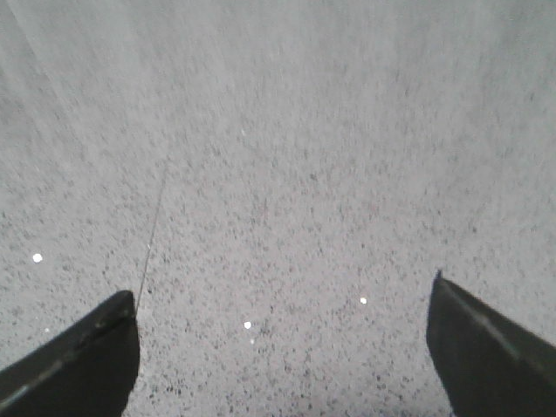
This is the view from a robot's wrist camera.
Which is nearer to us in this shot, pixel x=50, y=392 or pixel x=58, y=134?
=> pixel x=50, y=392
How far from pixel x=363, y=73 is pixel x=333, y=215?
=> about 185 mm
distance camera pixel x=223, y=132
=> about 385 mm
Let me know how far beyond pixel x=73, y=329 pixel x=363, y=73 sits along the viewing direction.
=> about 342 mm
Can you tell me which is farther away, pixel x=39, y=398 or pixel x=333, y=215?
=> pixel x=333, y=215
